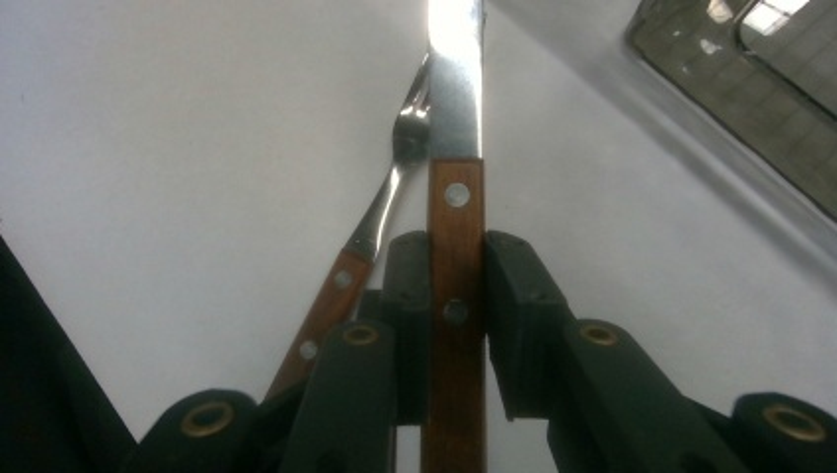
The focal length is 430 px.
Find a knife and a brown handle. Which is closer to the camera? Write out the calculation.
Knife: pixel (455, 426), depth ≈ 8.3 cm
Brown handle: pixel (344, 282), depth ≈ 15.3 cm
Comparison: 8.3 < 15.3
Answer: knife
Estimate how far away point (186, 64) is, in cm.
19.0
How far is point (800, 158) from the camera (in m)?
0.151
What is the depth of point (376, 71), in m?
0.185
